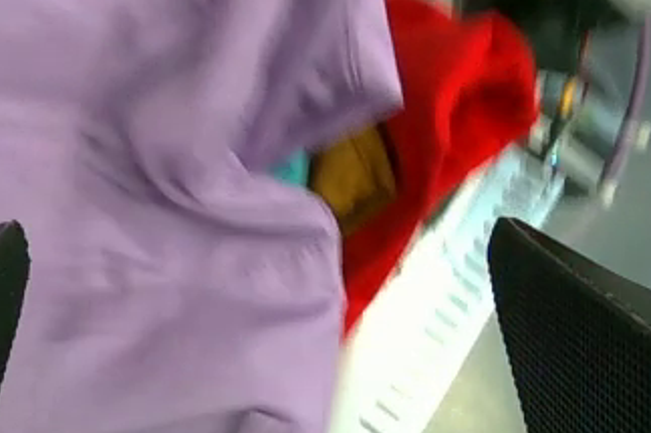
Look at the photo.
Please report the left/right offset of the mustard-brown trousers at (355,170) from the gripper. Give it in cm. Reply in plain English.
3cm to the right to line up with the mustard-brown trousers at (355,170).
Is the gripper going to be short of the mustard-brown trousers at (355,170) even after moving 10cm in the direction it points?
no
